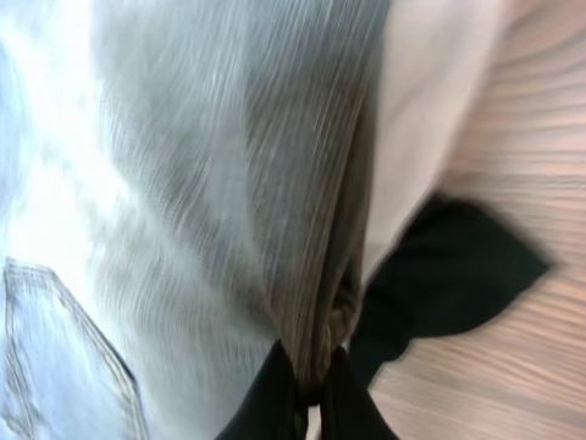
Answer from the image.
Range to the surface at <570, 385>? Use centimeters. 19.5 cm
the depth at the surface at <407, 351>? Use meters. 0.223 m
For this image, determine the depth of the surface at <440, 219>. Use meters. 0.194 m
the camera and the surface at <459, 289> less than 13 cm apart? no
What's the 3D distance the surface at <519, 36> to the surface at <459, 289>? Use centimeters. 12.1 cm
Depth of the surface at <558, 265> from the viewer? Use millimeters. 187 mm
